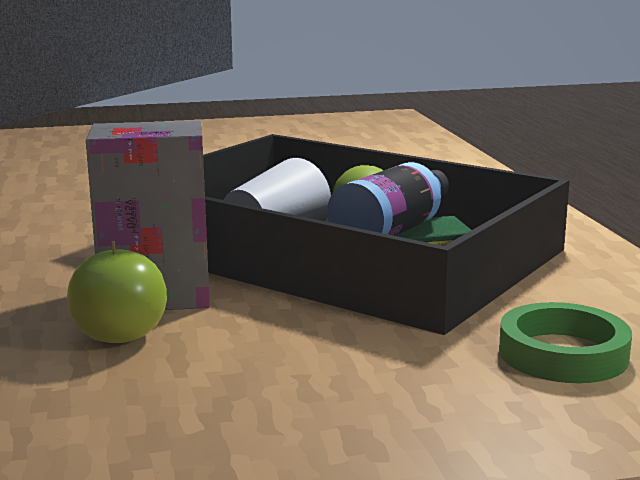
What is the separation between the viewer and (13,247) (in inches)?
40.87

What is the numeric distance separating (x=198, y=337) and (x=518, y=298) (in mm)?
293

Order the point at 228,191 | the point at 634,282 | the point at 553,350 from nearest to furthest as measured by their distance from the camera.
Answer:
the point at 553,350 → the point at 634,282 → the point at 228,191

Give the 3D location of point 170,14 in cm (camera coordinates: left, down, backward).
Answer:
(87.9, -132.6, -580.1)

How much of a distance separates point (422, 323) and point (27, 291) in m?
0.37

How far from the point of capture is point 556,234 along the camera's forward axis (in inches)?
39.20

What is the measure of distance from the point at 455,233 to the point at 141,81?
4931mm

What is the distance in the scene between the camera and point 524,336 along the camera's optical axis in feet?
2.50

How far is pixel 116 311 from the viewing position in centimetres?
77.1

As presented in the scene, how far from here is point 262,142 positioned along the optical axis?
118.0 centimetres

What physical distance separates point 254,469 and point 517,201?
1.668 ft

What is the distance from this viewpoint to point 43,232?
1.08 meters

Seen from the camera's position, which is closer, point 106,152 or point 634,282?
point 106,152

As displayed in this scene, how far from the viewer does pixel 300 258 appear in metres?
0.89

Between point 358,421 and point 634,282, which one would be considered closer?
point 358,421

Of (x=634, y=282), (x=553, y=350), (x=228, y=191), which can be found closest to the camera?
(x=553, y=350)

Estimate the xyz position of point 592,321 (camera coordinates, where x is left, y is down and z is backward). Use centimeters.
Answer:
(-22.2, 6.6, -80.4)

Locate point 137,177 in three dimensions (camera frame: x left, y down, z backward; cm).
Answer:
(15.4, -5.3, -83.3)

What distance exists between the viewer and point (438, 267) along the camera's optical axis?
0.81m

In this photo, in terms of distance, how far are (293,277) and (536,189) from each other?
28.5 centimetres

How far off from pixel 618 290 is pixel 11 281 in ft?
1.88

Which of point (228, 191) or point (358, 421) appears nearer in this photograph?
point (358, 421)

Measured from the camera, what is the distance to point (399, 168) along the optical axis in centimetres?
95.2
